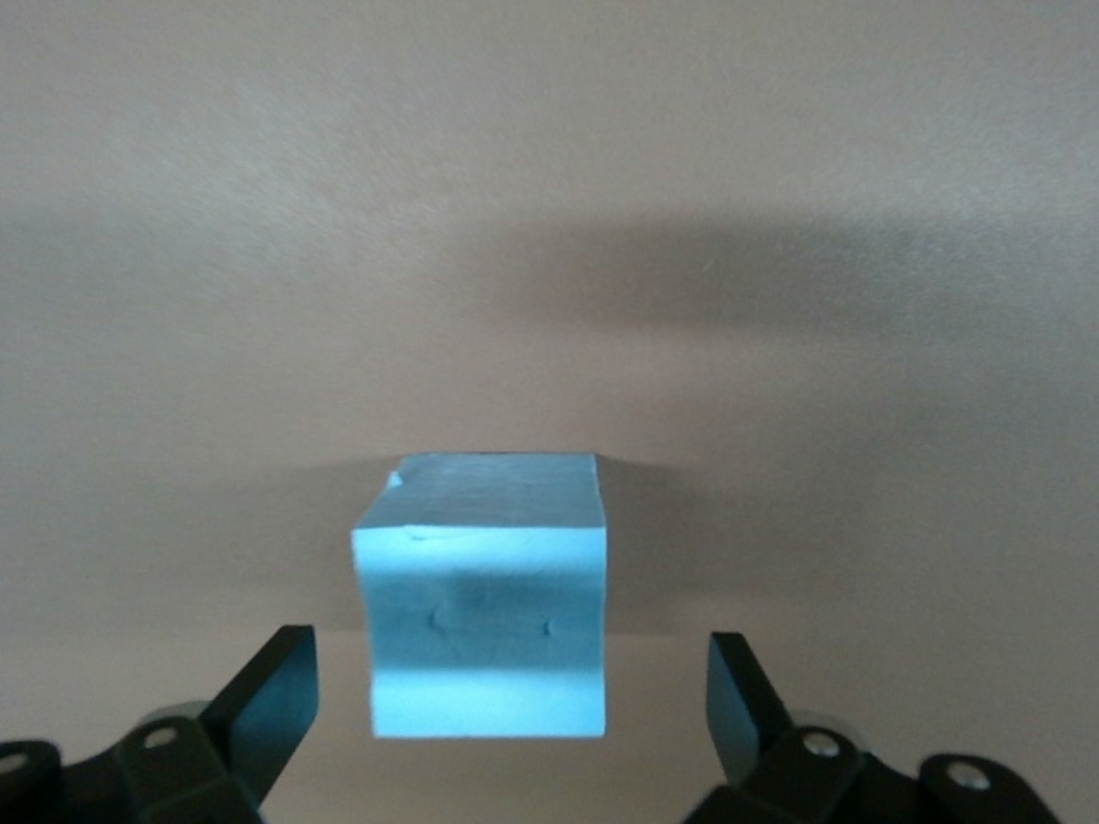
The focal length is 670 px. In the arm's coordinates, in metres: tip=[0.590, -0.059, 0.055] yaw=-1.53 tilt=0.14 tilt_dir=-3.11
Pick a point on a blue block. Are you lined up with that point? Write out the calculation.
Blue block: at (478, 550)
Going straight down, the gripper lands at: (513, 670)
Gap right in the picture ≈ -0.008 m
Gap up in the picture ≈ 0.032 m
Picture right, in the arm's axes = (cos(yaw), sin(yaw)) = (cos(-1.53), sin(-1.53)) = (0.041, -0.999)
Picture up, in the arm's axes = (-sin(yaw), cos(yaw)) = (0.999, 0.041)
Move = gap right * picture right + gap up * picture up = -0.008 * (0.041, -0.999) + 0.032 * (0.999, 0.041) = (0.032, 0.009) m
New position = tip + move = (0.590, -0.059) + (0.032, 0.009) = (0.622, -0.050) m
Length of the move = sqrt(0.032^2 + 0.009^2) = 0.033 m
Lined up (within 0.02 m)? 0.033 >= 0.02, so no
